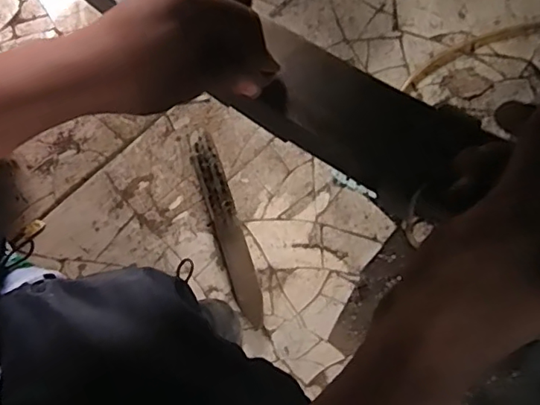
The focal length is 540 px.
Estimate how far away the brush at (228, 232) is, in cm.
61.4
